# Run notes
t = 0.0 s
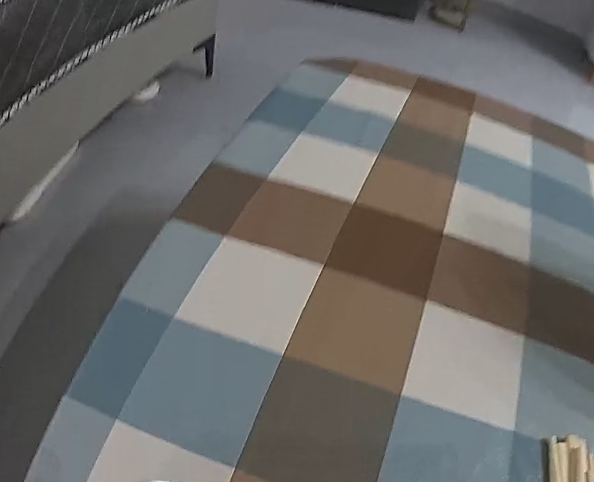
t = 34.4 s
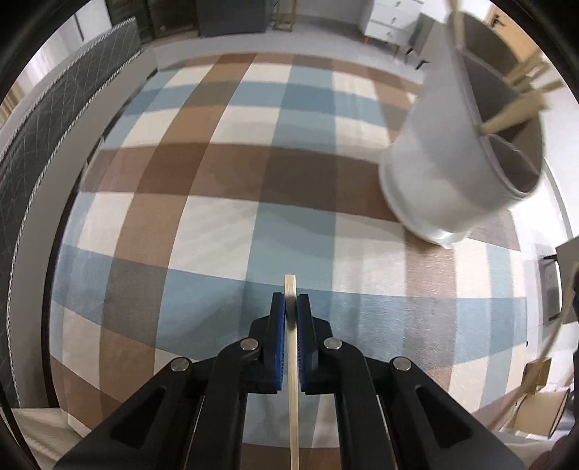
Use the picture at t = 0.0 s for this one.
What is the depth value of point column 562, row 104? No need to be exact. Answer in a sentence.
Point column 562, row 104 sits about 1344 mm away.
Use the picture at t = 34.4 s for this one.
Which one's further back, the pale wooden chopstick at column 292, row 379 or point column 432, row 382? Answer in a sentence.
It would be the pale wooden chopstick at column 292, row 379.
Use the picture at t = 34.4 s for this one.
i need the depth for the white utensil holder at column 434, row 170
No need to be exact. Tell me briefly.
Somewhere near 114 mm.
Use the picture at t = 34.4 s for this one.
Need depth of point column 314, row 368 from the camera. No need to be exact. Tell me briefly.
Around 67 mm.
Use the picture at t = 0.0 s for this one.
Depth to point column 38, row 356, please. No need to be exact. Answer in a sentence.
That's 601 mm.
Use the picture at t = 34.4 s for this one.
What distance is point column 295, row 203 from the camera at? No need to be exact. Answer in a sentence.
It's roughly 178 mm from the lens.
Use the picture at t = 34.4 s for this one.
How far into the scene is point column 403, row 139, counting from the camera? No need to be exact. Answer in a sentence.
It's about 137 mm away.
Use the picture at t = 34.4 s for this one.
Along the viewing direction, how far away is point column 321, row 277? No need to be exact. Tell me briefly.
Depth: 160 mm.
